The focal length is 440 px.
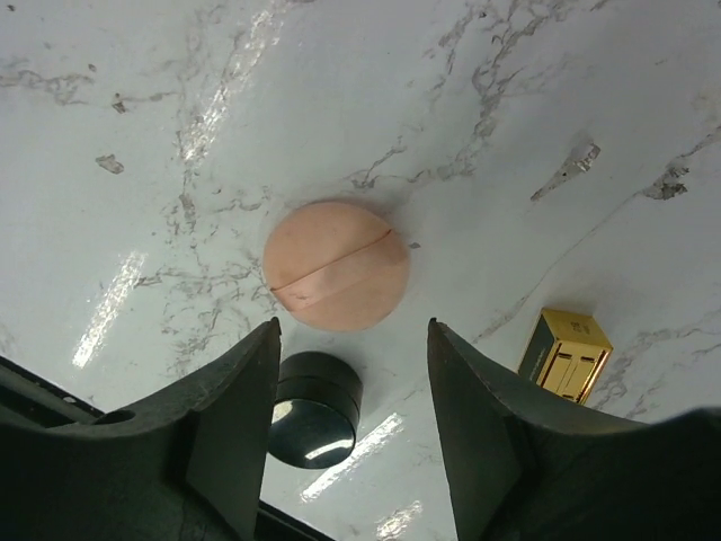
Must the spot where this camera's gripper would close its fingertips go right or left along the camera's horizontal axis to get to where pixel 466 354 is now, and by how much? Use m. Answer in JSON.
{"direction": "right", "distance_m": 0.030}

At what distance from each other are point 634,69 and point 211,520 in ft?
0.580

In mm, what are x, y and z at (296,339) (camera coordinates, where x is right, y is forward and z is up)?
(-29, 211, -33)

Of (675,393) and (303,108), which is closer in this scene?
(303,108)

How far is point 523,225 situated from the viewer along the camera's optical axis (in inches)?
6.85

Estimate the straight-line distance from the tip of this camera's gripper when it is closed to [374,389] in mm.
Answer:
81

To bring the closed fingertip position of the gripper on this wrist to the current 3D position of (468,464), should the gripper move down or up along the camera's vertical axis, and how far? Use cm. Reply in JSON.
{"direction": "down", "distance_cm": 2.2}

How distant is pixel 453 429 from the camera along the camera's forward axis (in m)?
0.112

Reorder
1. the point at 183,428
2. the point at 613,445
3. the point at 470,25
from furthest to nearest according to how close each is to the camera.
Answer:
1. the point at 470,25
2. the point at 183,428
3. the point at 613,445

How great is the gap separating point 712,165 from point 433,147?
0.100 meters

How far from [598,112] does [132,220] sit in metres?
0.188

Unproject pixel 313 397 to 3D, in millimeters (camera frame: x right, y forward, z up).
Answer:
(-19, 189, -54)

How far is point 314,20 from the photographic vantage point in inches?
5.81

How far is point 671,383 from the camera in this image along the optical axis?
202 mm

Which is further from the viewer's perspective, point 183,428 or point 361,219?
point 361,219

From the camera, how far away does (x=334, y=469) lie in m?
0.251

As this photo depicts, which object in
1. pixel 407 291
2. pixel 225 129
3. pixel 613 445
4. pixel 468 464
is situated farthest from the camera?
pixel 407 291

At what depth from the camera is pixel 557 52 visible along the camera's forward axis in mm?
145

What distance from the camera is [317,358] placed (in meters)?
0.208

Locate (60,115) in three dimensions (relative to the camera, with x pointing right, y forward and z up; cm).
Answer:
(-11.7, 17.1, 6.1)

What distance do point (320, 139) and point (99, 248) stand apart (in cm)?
11.4

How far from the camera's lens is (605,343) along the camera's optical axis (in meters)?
0.173

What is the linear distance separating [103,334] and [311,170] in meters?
0.140

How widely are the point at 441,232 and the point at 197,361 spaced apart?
13.8 centimetres

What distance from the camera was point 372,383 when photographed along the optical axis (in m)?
0.219

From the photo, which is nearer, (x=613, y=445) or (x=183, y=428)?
(x=613, y=445)

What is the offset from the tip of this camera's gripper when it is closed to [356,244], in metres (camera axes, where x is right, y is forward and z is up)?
(0.001, 0.023, 0.031)
